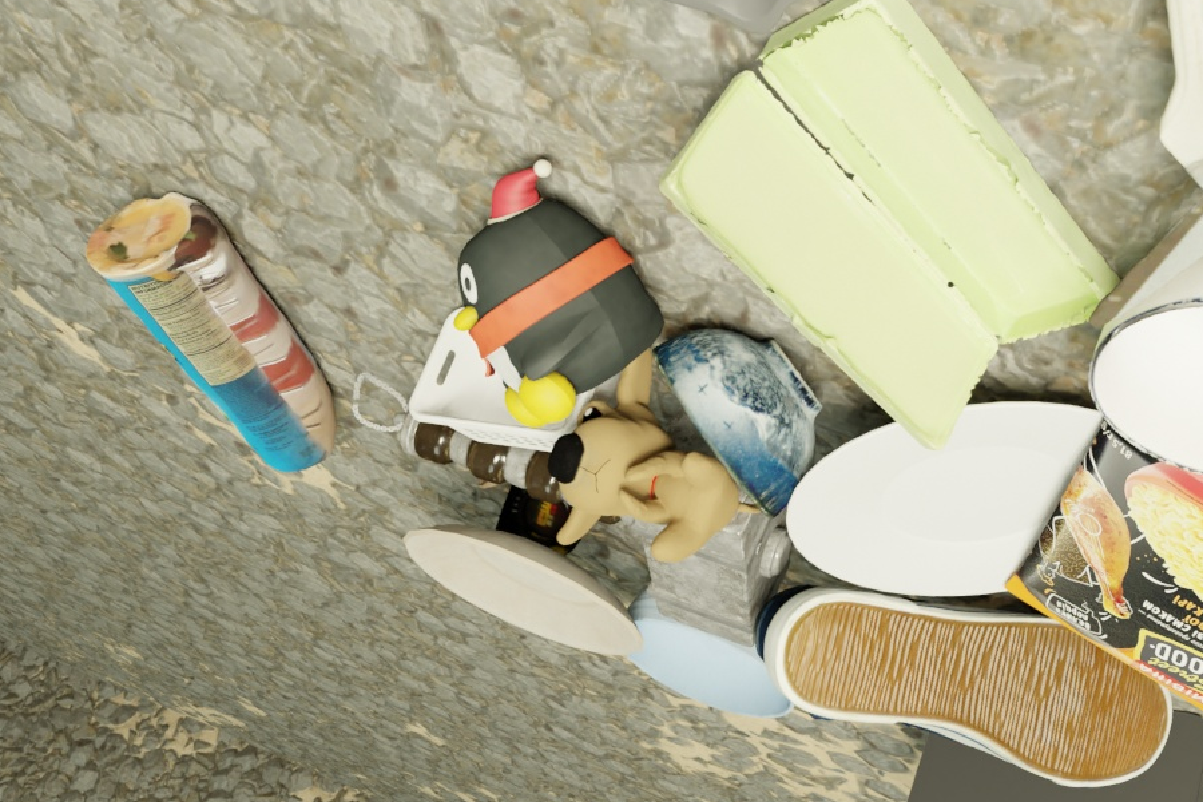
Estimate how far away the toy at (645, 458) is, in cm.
68.3
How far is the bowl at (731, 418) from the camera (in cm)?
67.3
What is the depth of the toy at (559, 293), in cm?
64.8
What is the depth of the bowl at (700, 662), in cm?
95.7
